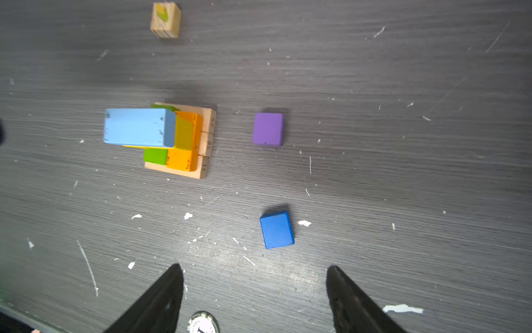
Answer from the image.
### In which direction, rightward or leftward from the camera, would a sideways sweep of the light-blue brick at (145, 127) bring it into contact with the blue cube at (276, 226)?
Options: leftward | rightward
rightward

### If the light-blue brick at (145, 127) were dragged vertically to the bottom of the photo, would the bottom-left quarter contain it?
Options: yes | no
yes

